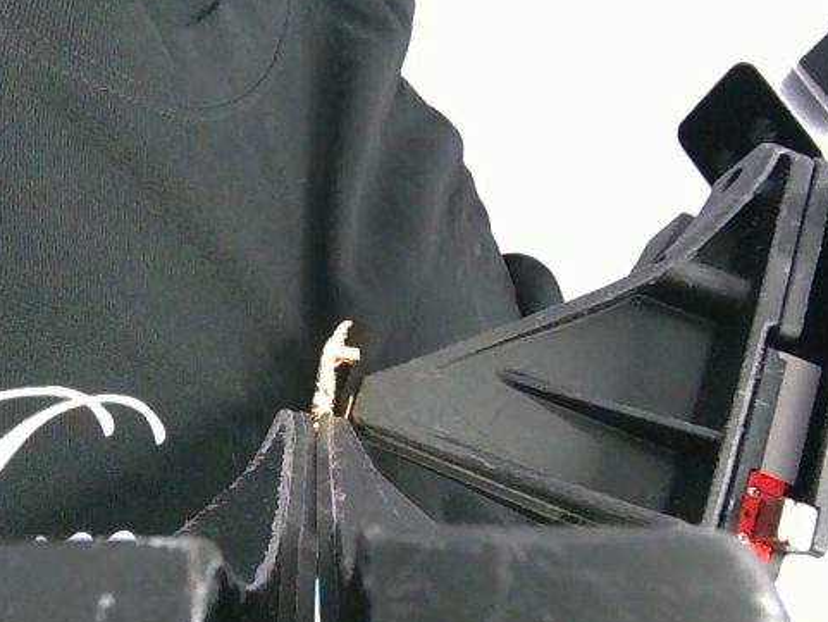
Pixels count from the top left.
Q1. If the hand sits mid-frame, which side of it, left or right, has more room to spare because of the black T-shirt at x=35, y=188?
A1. right

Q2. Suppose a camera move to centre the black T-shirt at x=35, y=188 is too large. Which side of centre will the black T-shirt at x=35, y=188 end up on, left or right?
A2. right

